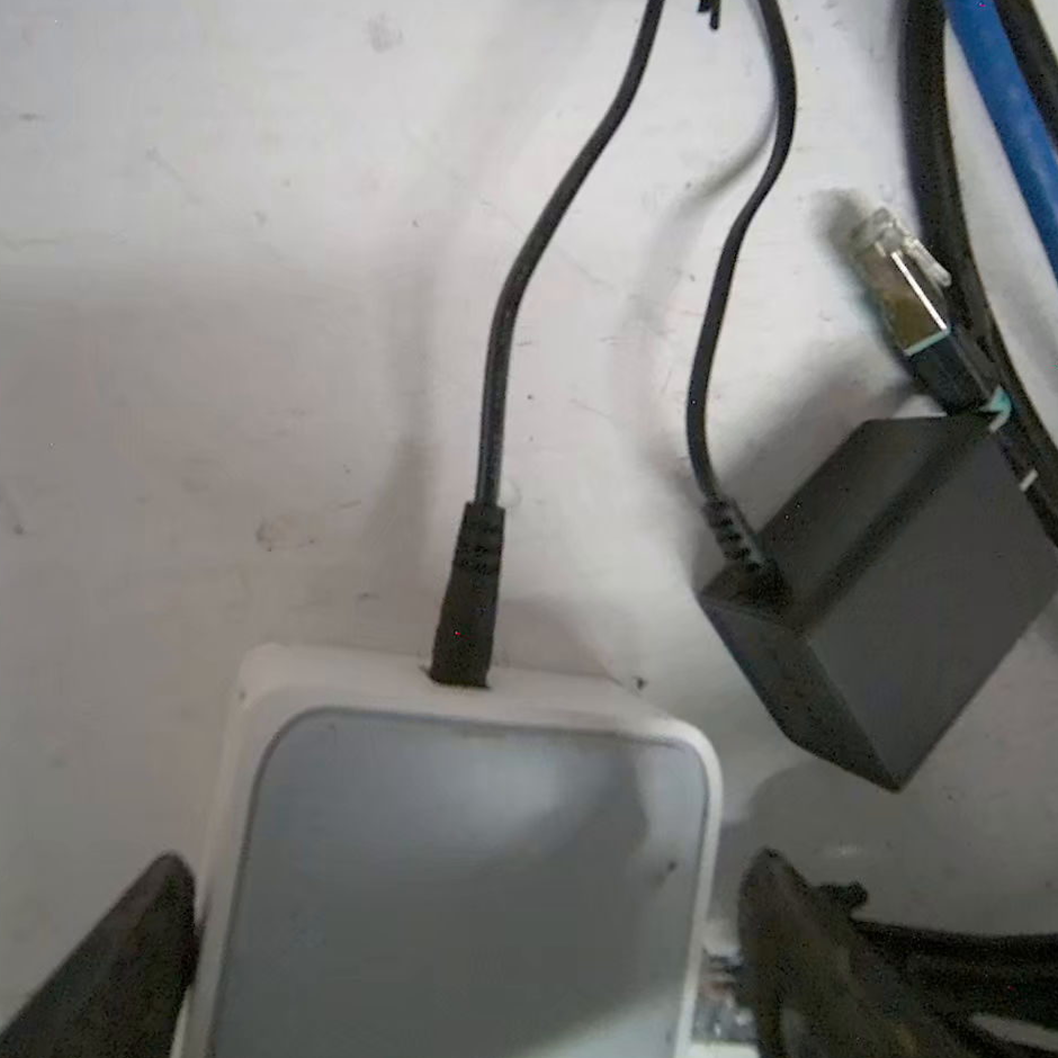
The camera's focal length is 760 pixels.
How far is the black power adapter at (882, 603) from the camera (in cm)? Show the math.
Real size ≈ 5.4 cm
Edges: (773, 717), (1011, 471)
Size in pixels = √((1011 - 773)² + (717 - 471)²) = 342 px
Distance = focal length × real size / size in pixels = 760 × 5.4 / 342 = 12.0 cm
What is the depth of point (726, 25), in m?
0.134
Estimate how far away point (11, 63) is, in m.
0.099
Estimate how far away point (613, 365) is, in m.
0.127
